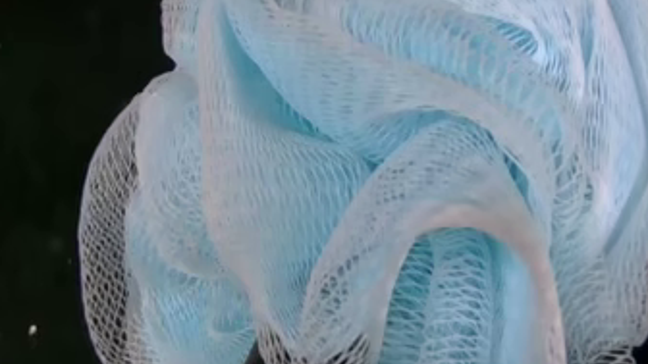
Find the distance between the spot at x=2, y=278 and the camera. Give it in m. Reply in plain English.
About 0.168 m.
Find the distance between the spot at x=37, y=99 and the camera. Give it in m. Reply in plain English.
About 0.186 m.
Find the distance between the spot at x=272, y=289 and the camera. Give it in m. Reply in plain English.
About 0.086 m.
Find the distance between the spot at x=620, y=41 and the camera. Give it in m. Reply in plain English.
About 0.086 m.
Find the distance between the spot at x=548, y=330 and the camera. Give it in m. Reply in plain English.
About 0.075 m.
